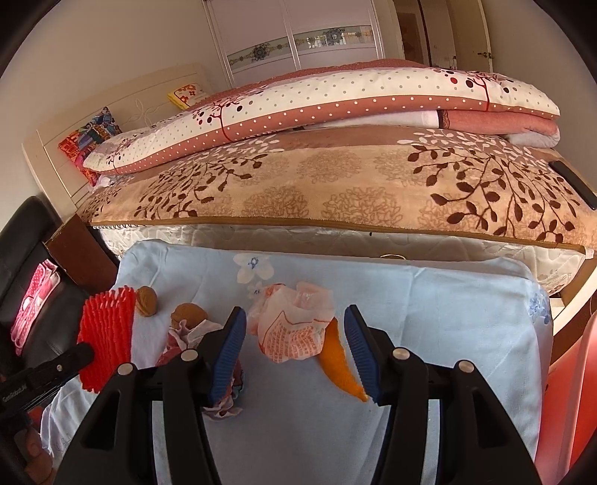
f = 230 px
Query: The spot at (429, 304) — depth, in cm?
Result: 15.7 centimetres
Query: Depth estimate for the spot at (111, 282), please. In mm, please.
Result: 696 millimetres
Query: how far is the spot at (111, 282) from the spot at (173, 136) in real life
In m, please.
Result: 0.614 metres
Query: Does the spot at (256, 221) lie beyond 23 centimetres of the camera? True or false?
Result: true
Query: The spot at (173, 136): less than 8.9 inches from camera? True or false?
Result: false
